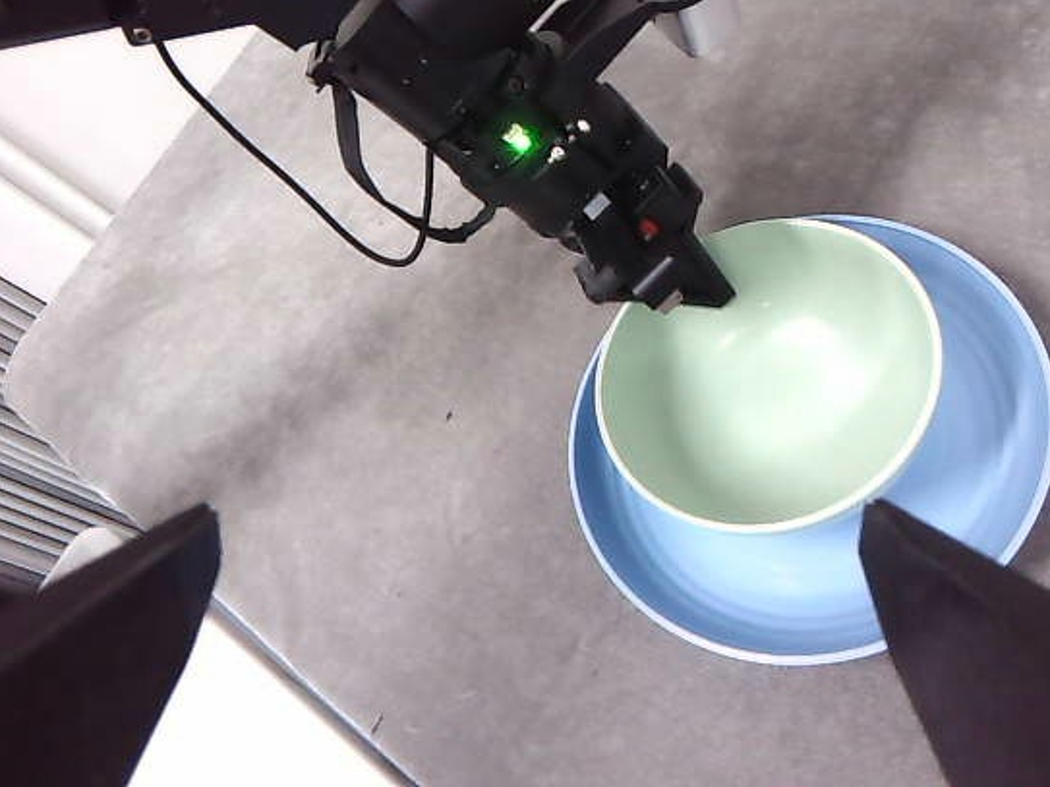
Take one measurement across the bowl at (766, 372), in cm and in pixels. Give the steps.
Actual size ≈ 13.6 cm
Edges: (642, 494), (906, 267)
Size in pixels = √((906 − 642)² + (494 − 267)²) = 348 px
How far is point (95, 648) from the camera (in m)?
0.094
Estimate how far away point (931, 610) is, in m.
0.103
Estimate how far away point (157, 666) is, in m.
0.106
